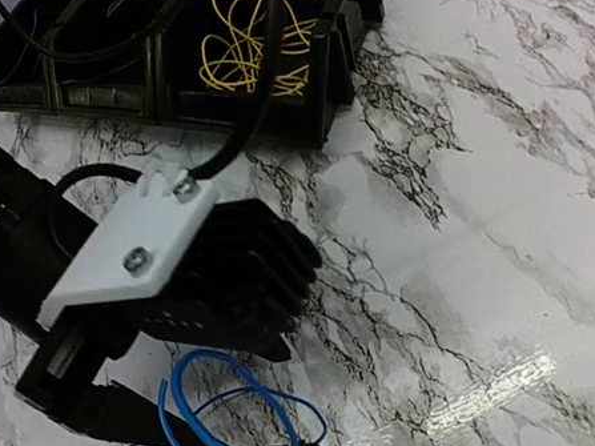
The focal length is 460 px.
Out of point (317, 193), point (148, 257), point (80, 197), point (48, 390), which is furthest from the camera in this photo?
point (80, 197)

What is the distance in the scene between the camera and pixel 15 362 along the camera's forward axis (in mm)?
278

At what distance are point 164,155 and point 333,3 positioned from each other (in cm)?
16.5

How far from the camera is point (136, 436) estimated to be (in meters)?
0.145

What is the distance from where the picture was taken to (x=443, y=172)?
268 mm

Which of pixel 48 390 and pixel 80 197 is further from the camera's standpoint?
pixel 80 197

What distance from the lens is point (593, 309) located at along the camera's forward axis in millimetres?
210

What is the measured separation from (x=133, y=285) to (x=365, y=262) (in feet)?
0.558

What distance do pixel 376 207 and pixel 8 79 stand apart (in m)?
0.380

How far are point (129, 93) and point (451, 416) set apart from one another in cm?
29.0

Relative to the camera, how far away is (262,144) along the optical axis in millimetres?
310

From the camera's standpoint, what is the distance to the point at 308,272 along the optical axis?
0.114 m

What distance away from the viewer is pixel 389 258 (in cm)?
25.3

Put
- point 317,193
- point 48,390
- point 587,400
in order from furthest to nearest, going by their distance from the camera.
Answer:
point 317,193 → point 587,400 → point 48,390

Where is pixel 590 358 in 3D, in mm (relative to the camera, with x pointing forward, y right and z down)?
(199, 153, 70)

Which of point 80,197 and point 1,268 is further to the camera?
point 80,197

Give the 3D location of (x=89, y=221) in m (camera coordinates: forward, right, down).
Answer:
(0.167, -0.081, -0.001)

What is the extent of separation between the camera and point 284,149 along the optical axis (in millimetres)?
303

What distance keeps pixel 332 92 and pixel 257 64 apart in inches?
3.53

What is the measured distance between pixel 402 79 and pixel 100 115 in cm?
22.7

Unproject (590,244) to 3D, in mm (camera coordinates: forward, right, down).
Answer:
(226, 167, 11)

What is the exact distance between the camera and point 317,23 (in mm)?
239

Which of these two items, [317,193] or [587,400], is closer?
[587,400]
